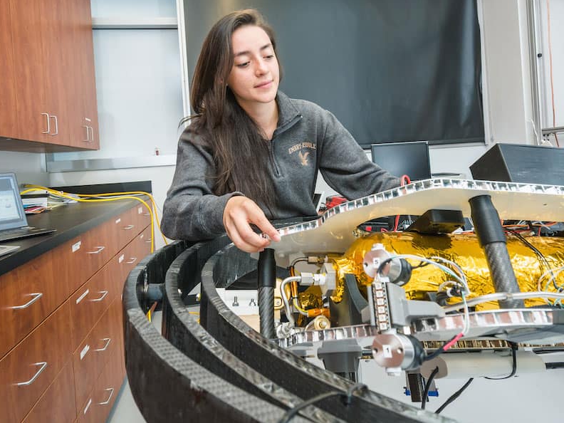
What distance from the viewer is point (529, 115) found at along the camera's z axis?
3.40m

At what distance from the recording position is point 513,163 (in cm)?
53

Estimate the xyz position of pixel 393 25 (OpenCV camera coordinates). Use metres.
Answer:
(0.88, -1.47, 3.66)

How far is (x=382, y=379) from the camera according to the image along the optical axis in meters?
2.13

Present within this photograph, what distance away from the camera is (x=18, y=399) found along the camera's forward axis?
3.80 feet

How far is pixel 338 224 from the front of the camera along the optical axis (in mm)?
575

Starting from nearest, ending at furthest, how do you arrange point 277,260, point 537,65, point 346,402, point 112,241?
point 346,402, point 277,260, point 112,241, point 537,65

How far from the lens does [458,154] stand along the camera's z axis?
378 centimetres

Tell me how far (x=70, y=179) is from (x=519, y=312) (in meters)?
3.48

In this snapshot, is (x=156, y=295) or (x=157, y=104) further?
(x=157, y=104)

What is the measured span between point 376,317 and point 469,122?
12.3ft

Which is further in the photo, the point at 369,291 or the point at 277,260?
the point at 277,260

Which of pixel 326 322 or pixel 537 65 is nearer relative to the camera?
pixel 326 322

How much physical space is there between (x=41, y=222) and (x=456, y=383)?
189 cm

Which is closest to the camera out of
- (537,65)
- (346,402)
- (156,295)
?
(346,402)

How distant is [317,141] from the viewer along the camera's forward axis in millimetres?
1168

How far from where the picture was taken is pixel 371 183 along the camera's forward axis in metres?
1.13

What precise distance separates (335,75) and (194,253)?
3142 mm

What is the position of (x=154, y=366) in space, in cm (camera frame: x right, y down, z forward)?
(-8, 10, 30)

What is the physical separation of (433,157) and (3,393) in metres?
3.37

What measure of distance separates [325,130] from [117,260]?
158 centimetres

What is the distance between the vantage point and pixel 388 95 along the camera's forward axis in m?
3.66

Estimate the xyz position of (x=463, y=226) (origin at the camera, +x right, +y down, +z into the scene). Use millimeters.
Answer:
(225, 18, 575)
